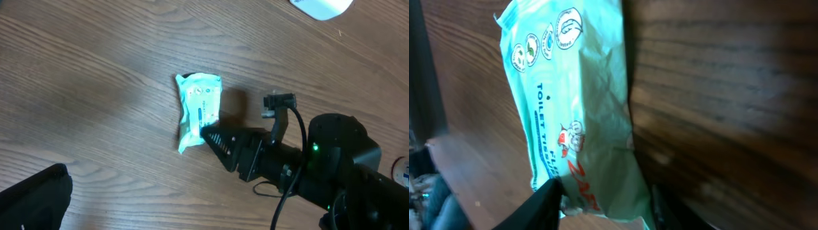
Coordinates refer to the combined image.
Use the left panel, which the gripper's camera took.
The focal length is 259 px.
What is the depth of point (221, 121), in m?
0.46
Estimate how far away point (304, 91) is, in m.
0.50
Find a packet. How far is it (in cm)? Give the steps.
Position in the image: (200, 106)
Edge pixels: (197, 72), (201, 144)
Size in pixels = sqrt((201 - 197)^2 + (144 - 72)^2) = 72 px
Real size: about 11.7 cm
Depth = focal length * real size / size in pixels = 259 * 11.7 / 72 = 42.1 cm
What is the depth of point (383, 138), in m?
0.57
